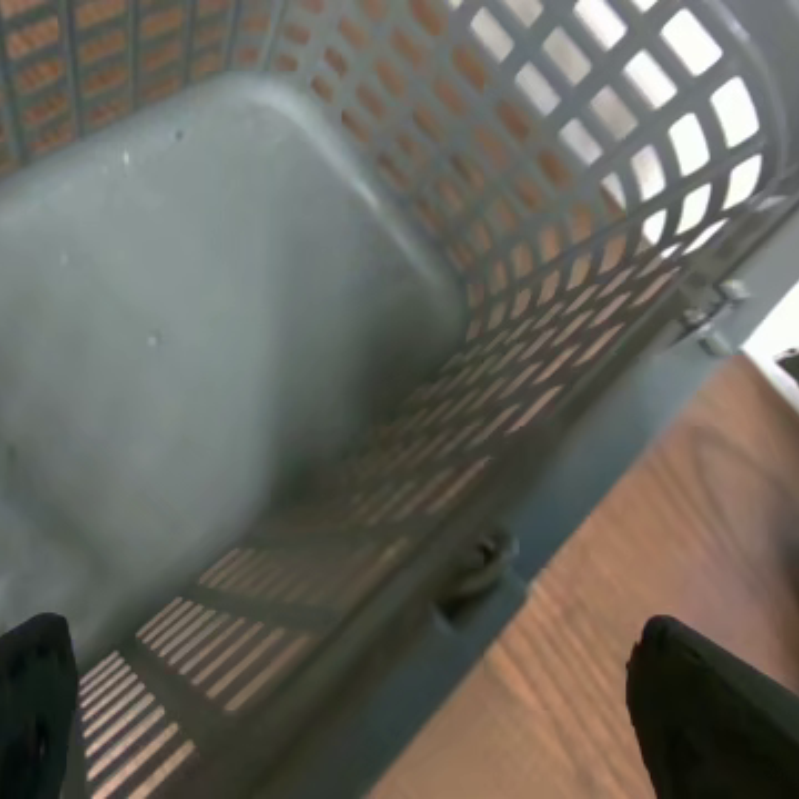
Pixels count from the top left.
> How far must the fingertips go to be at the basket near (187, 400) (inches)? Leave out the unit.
12.6
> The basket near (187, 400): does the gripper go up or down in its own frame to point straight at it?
down
